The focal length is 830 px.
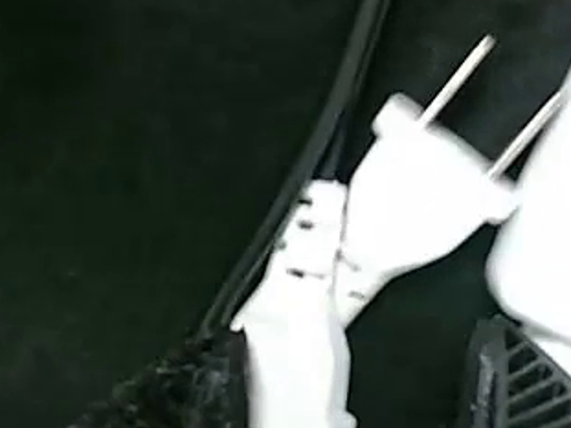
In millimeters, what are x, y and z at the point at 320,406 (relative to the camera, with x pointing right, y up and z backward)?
(5, -29, -125)

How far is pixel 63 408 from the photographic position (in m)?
0.15

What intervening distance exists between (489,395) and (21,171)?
8.3cm

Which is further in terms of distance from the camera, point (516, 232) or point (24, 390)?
point (24, 390)

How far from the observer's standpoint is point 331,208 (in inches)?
5.09

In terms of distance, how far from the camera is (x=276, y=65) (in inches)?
5.24

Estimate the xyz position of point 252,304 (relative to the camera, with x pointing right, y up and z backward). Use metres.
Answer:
(-0.005, -0.014, -0.129)

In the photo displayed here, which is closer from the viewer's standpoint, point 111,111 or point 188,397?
point 188,397

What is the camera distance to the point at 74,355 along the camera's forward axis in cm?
14.5

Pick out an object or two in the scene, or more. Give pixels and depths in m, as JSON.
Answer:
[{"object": "plug", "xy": [298, 357], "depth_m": 0.127}]

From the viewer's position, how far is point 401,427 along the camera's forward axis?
0.14 metres

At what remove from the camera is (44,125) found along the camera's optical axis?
13.9cm

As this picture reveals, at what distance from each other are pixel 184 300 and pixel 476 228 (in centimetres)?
5.0

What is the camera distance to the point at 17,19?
13.7cm

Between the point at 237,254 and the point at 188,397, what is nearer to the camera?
the point at 188,397

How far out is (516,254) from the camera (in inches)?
4.80

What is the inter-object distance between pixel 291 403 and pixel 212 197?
0.118 feet

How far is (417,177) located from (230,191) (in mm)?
31
